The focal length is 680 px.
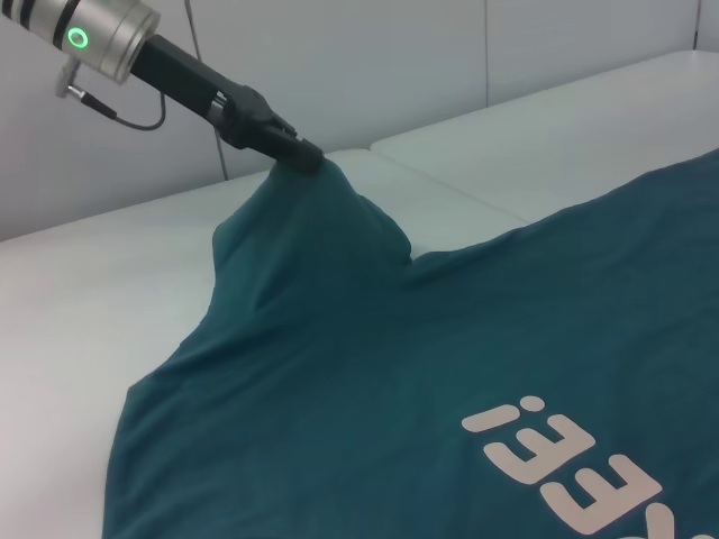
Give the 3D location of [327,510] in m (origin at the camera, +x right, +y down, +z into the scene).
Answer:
(-0.020, 0.121, 0.348)

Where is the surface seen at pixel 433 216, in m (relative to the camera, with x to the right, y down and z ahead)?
(0.064, -0.054, 0.656)

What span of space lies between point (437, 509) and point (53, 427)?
0.260 meters

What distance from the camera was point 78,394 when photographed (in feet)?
1.548

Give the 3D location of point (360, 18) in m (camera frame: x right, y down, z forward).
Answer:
(-0.008, -0.307, 0.828)

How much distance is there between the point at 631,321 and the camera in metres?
0.456

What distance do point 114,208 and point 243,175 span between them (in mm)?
156

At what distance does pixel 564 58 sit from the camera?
985 mm

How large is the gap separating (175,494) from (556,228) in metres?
0.371

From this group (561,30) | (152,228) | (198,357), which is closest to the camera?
(198,357)

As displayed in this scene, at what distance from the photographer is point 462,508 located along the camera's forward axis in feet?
1.111

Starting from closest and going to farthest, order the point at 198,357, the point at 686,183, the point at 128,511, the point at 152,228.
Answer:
the point at 128,511, the point at 198,357, the point at 686,183, the point at 152,228

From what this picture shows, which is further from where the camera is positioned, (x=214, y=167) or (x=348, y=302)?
(x=214, y=167)

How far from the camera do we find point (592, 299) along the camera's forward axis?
1.589ft

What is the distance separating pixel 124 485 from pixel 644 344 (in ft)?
1.064

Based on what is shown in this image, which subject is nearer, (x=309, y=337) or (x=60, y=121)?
(x=309, y=337)

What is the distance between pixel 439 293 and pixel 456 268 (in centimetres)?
3.7

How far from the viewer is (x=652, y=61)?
104.7 cm

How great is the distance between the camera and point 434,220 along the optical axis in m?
0.645

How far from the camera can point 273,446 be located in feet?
1.292

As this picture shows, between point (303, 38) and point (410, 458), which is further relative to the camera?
point (303, 38)

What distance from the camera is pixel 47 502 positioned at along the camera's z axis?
0.385 m

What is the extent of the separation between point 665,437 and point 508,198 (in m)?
0.345
